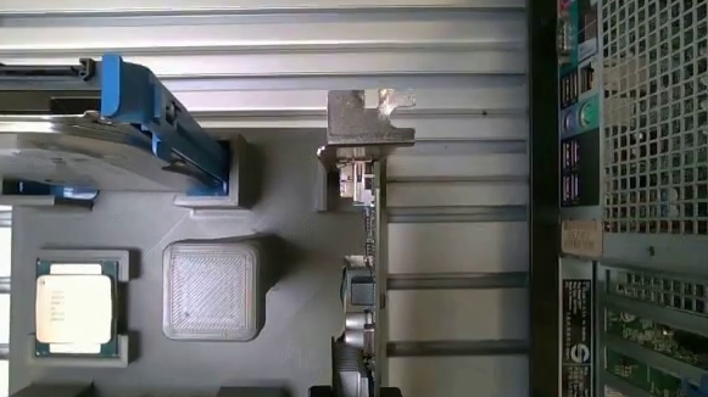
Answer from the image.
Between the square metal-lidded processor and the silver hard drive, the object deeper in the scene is the square metal-lidded processor.
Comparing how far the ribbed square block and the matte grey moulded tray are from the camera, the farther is the matte grey moulded tray.
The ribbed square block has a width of one inch.
